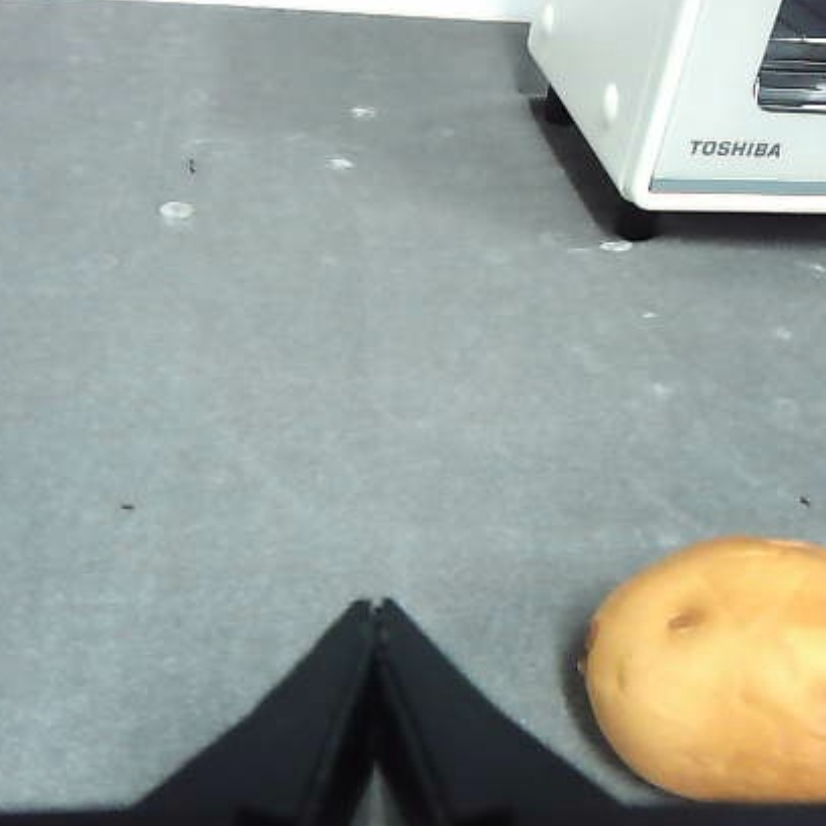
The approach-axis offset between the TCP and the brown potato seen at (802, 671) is 0.051 m.
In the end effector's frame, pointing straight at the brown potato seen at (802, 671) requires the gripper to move down.
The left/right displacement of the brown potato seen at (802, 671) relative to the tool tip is 0.085 m to the right.
